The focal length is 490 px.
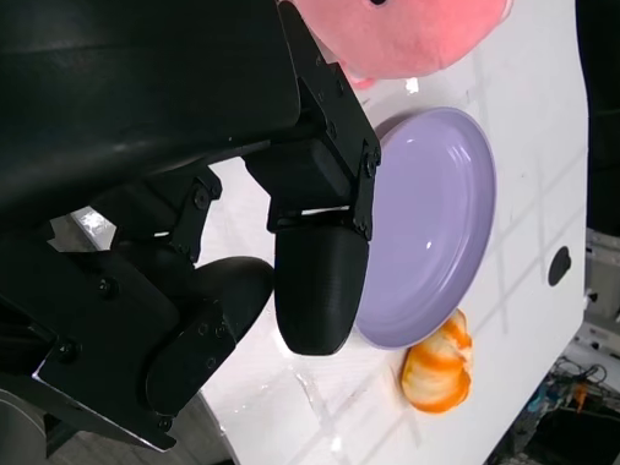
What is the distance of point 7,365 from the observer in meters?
0.07

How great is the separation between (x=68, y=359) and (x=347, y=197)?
78 millimetres

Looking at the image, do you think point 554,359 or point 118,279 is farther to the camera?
point 554,359

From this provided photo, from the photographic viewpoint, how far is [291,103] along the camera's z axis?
0.292ft

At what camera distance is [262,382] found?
0.35 m

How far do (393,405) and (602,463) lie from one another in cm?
250.4

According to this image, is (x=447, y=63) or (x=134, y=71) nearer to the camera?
(x=134, y=71)

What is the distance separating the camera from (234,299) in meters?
0.12

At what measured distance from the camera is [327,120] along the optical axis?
0.397ft

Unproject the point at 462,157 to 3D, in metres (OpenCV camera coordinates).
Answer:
(0.137, -0.068, 0.441)

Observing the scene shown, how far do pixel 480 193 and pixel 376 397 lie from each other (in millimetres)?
218

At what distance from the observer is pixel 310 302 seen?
0.413 ft

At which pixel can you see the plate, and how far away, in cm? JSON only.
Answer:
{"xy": [430, 224], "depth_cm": 44.0}

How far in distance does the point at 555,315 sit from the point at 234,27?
0.77m

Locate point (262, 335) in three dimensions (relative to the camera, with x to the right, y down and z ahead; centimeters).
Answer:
(-3.4, 7.4, 34.3)

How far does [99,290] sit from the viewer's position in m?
0.08

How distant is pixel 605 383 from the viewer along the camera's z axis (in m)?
2.25
